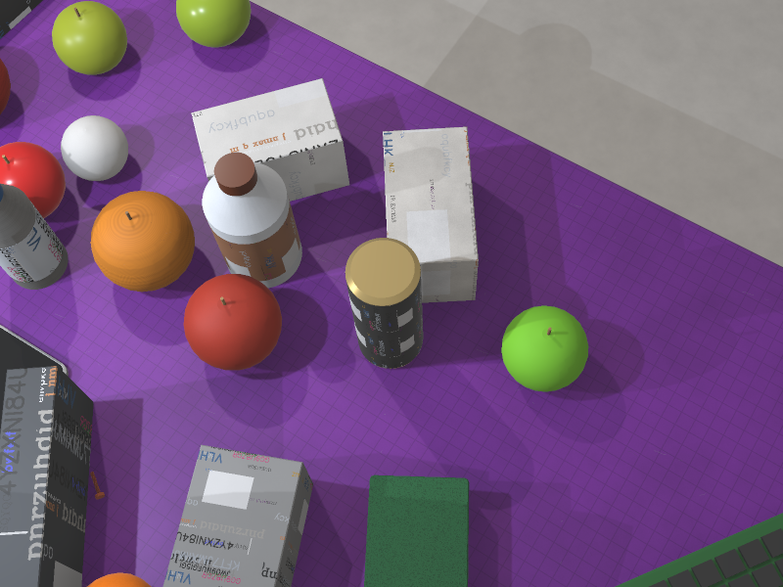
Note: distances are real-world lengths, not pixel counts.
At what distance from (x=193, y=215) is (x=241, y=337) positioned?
6.53 inches

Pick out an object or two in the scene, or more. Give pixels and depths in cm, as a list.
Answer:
- bottle (253, 220): 75.3 cm
- box (434, 207): 78.4 cm

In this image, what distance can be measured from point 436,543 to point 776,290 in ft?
1.166

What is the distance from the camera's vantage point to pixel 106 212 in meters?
0.800

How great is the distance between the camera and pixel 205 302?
0.766 m

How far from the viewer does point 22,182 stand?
82.9 centimetres

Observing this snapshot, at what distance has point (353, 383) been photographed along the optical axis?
80.6 cm

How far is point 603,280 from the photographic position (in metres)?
0.835

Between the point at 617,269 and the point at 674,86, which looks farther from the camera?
the point at 674,86

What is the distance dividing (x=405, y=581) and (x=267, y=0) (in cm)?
139.8

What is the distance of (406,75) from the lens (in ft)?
5.831

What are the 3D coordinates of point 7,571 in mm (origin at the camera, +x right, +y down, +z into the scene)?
(-257, 186, 671)

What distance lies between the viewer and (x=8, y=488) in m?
0.694

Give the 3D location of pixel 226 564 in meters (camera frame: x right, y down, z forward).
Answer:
(-0.113, 0.186, 0.686)

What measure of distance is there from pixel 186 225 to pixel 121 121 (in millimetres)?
170

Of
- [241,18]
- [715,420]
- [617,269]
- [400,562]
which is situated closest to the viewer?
[400,562]

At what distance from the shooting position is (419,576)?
0.706m
